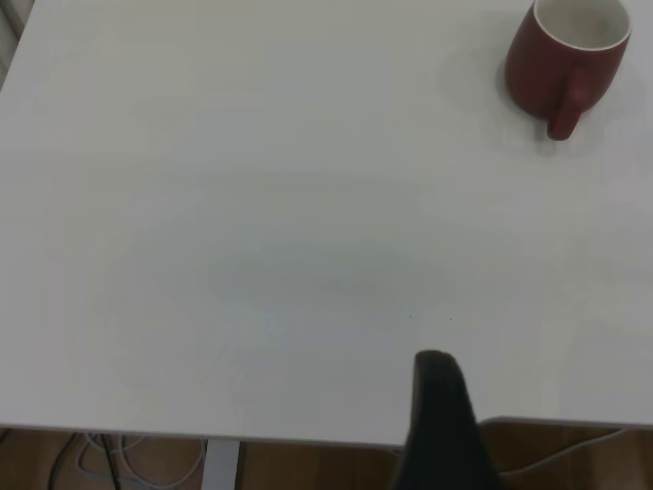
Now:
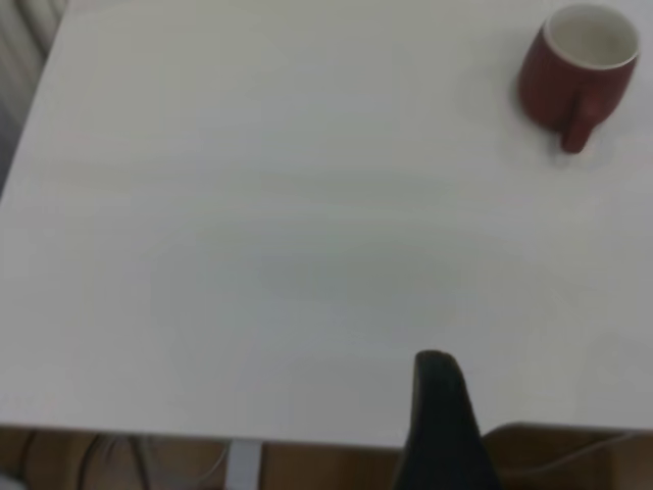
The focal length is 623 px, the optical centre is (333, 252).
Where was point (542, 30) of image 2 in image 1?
[531, 9]
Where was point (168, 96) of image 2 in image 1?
[141, 78]
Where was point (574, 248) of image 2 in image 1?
[563, 237]
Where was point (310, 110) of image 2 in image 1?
[290, 94]
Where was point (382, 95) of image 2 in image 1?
[364, 79]
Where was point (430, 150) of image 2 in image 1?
[414, 136]
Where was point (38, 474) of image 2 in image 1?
[7, 479]
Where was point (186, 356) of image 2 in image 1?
[156, 349]
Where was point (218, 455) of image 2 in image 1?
[195, 460]
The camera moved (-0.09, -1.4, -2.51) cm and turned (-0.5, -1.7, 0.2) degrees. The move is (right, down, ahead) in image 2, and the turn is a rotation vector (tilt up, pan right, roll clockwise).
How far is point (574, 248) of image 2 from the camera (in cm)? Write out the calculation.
In image 1: (563, 237)
Lens distortion: small
With the camera's turn undone = (563, 237) rotated by (0.5, 1.7, -0.2) degrees = (584, 231)
Parallax in y = 231 - 248 = -17 px
Pixels from centre = 231 - 252 = -21 px
Depth = (focal length × move down - pixels from centre × move ahead) / parallax = (623 × (-1.4) - (-21) × (-2.51)) / (-17) = (-872.2 - 52.71) / (-17) = -924.91 / (-17) = 54.4 cm
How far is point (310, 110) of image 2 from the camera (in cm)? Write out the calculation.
In image 1: (290, 94)
Lens distortion: small
With the camera's turn undone = (290, 94) rotated by (0.5, 1.7, -0.2) degrees = (308, 89)
Parallax in y = 89 - 110 = -21 px
Pixels from centre = 89 - 252 = -163 px
Depth = (focal length × move down - pixels from centre × move ahead) / parallax = (623 × (-1.4) - (-163) × (-2.51)) / (-21) = (-872.2 - 409.13) / (-21) = -1281.33 / (-21) = 61.0 cm
